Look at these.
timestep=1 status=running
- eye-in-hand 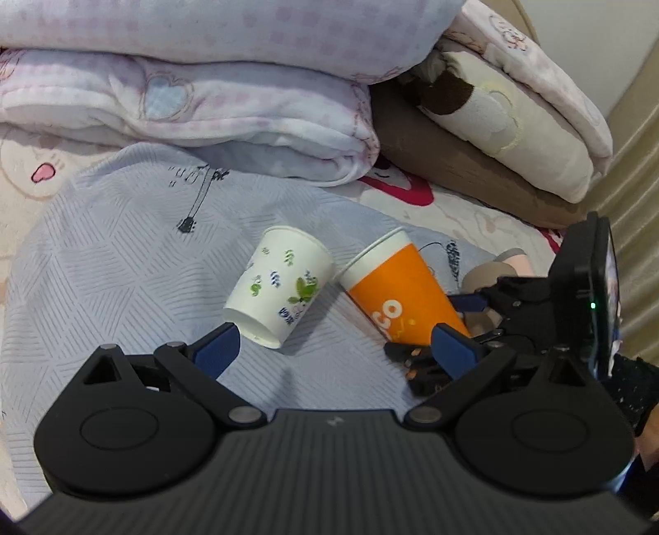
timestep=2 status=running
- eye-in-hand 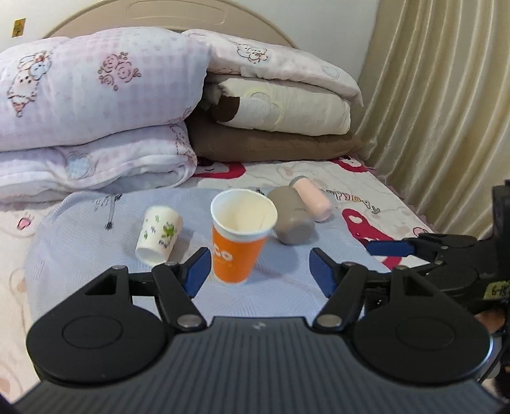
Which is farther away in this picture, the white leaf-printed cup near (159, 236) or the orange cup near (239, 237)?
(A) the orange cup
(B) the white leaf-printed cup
B
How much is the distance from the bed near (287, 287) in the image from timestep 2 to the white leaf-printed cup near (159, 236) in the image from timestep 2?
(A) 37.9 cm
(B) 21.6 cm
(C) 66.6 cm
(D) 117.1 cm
B
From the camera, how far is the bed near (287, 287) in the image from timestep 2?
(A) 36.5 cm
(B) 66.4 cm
A
